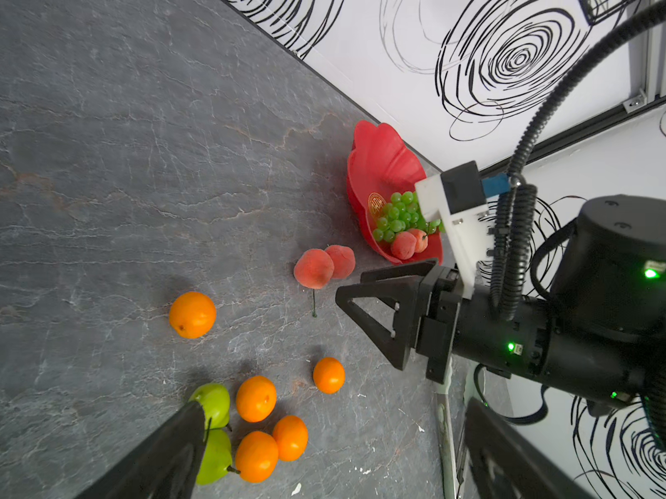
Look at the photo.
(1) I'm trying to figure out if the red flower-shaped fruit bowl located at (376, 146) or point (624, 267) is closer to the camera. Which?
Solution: point (624, 267)
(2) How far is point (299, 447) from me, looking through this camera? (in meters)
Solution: about 0.238 m
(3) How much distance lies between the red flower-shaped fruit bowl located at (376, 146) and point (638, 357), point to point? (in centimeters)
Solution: about 40.7 cm
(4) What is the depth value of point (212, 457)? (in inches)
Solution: about 7.5 in
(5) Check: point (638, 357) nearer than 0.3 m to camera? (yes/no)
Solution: yes
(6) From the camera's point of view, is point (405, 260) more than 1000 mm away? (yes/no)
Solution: no
